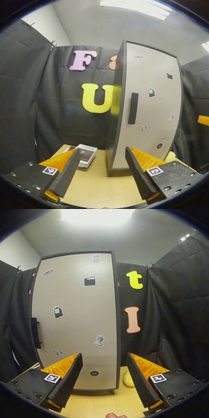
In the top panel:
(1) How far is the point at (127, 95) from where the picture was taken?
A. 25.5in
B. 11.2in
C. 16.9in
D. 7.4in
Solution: C.
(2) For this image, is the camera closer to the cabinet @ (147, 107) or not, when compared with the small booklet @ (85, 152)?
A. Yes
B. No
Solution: A.
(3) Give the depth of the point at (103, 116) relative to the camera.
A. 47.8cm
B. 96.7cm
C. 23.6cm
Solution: B.
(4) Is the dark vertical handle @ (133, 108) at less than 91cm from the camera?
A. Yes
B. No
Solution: A.
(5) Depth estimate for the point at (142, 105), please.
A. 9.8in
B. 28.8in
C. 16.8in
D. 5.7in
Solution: C.
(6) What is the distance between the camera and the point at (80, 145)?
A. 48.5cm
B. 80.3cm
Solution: B.
